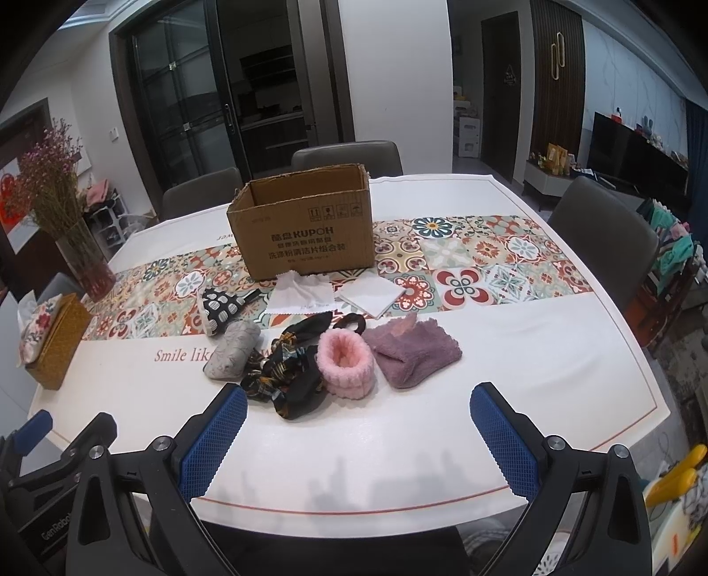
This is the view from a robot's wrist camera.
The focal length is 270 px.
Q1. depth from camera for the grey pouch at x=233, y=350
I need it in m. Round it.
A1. 0.34 m

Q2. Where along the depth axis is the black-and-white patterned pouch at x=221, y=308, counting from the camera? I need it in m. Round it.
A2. 0.41 m

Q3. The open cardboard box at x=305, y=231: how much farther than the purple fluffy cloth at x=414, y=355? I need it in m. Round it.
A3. 0.11 m

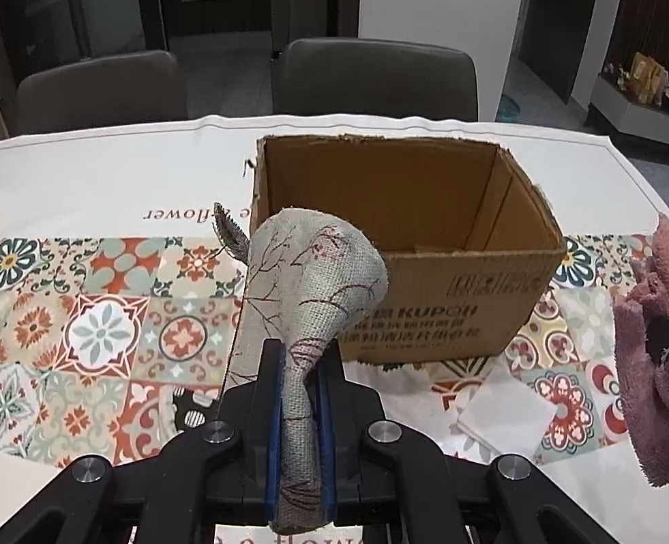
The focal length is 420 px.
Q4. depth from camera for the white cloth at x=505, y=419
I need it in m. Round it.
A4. 0.35 m

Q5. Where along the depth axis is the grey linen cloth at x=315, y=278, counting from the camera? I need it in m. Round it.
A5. 0.11 m

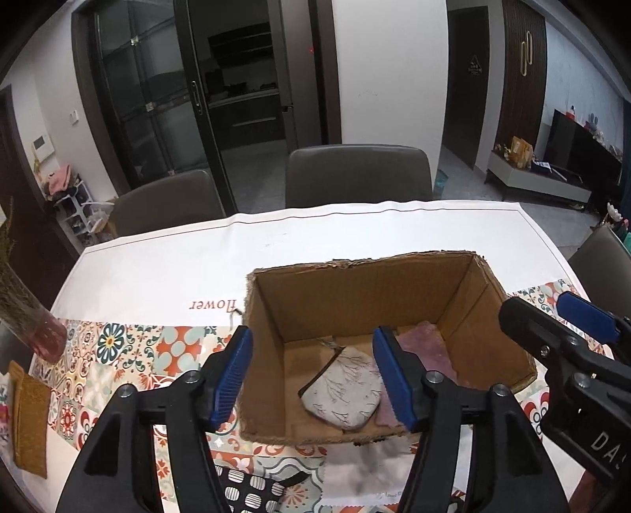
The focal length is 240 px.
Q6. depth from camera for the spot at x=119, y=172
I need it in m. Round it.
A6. 1.23 m

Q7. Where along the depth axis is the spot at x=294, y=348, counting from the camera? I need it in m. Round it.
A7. 0.32 m

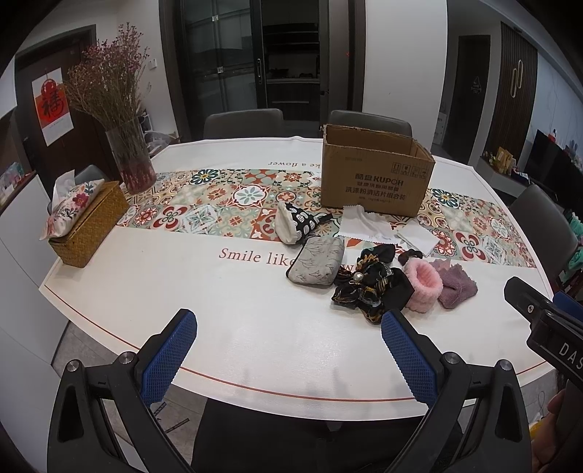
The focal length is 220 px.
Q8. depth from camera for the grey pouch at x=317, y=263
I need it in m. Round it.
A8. 0.36 m

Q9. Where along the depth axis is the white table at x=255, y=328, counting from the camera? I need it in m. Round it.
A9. 0.32 m

